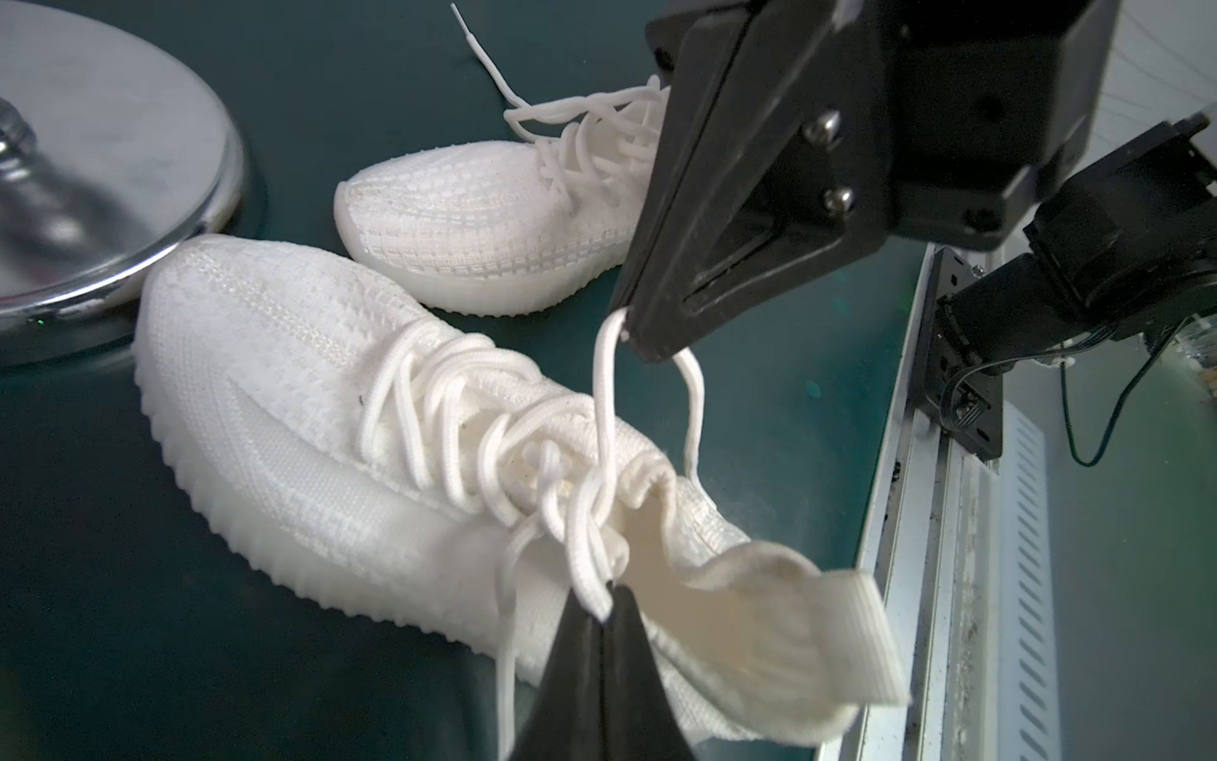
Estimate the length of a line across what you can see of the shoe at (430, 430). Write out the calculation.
Actual size ≈ 21.9 cm
Edge pixels: (178, 248), (843, 729)
Apparent size = sqrt((843 - 178)^2 + (729 - 248)^2) = 821 px
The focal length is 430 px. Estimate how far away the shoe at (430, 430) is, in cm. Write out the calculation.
Depth = focal length * actual size / apparent size = 430 * 21.9 / 821 = 11.5 cm
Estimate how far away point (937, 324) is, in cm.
33.4
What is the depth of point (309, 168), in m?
0.21
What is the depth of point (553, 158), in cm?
19.6
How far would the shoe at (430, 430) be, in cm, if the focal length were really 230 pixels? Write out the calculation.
Depth = focal length * actual size / apparent size = 230 * 21.9 / 821 = 6.1 cm
